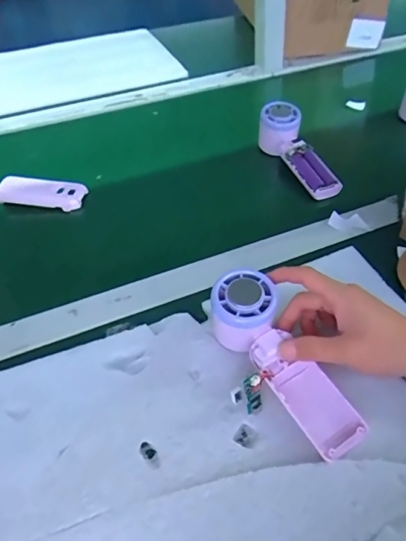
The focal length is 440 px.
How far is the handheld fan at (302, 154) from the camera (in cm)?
58.9
